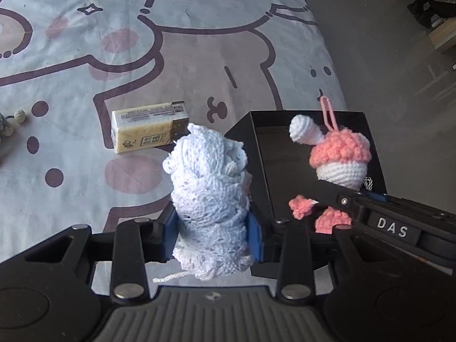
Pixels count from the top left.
Measured end to end, the tan tissue pack at (157,125) is approximately 3.0 in.
Given the tan tissue pack at (157,125) and the black box at (279,167), the farther one from the lens is the black box.
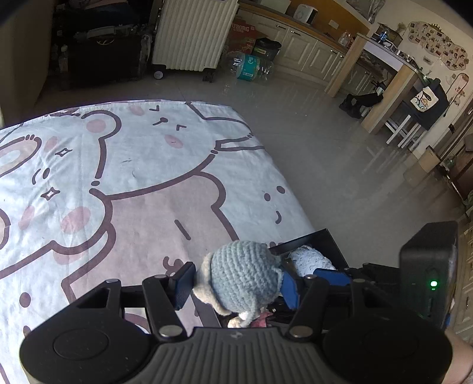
Given the blue-grey crocheted toy at (239,278) and the white ribbed suitcase at (192,28), the farther one from the lens is the white ribbed suitcase.
